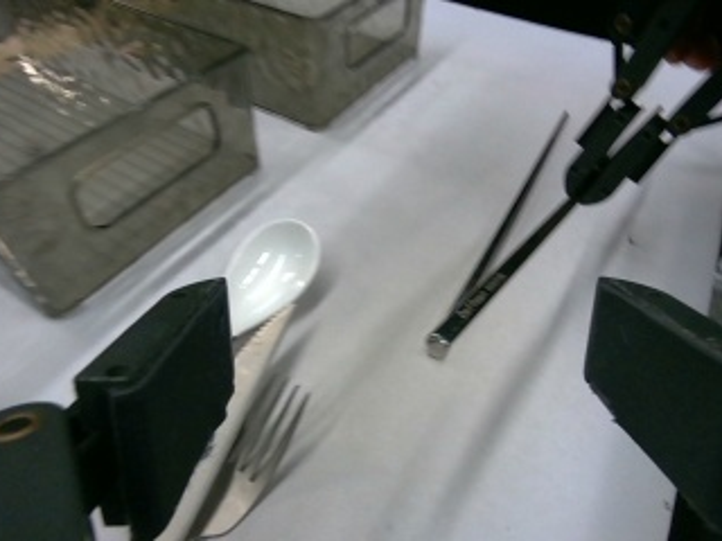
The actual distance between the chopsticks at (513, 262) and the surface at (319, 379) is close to 11.9cm.
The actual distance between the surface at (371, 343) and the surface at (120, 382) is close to 17.0cm.
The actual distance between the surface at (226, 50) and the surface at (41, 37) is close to 20.2cm.
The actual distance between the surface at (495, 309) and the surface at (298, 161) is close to 16.0cm.
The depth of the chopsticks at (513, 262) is 25.8cm.
